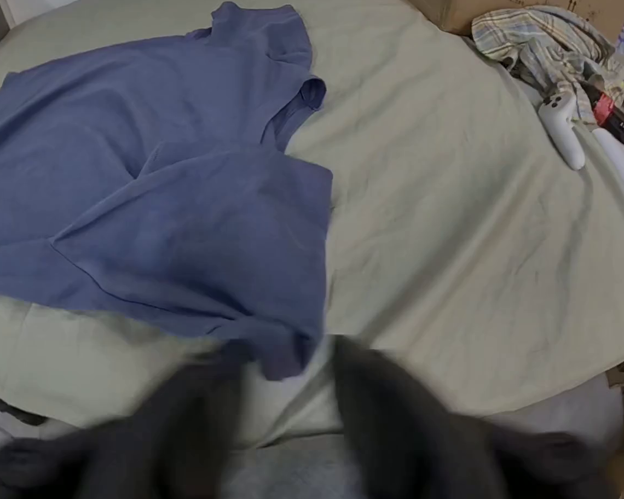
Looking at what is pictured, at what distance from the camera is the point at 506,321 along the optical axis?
0.212 m

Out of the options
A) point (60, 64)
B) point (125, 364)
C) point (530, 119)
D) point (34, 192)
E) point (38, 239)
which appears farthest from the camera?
point (60, 64)

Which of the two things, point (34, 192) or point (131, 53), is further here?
point (131, 53)

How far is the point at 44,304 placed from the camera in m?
0.185

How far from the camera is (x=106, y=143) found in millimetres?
266

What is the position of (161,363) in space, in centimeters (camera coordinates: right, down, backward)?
(-9.9, 7.9, -18.6)

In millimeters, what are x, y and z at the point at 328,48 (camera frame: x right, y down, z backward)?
(28, -286, -384)

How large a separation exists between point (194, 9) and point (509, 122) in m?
0.611

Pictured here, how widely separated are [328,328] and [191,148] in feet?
0.640

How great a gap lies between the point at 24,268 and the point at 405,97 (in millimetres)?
436

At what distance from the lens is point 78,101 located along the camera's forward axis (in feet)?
0.995

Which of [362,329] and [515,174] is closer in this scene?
[362,329]

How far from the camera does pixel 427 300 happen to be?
8.52 inches

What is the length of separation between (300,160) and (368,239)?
0.088 metres

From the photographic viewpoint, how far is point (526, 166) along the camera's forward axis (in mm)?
291

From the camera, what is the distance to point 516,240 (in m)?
0.245

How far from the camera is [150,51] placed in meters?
0.360

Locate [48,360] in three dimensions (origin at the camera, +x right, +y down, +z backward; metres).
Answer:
(-0.196, 0.094, -0.172)

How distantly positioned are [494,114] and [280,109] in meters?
0.274

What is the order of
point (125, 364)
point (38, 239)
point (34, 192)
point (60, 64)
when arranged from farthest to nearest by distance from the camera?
point (60, 64) > point (34, 192) > point (38, 239) > point (125, 364)

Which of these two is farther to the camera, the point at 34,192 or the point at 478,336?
the point at 34,192

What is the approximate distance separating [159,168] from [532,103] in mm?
505

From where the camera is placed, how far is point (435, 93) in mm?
343
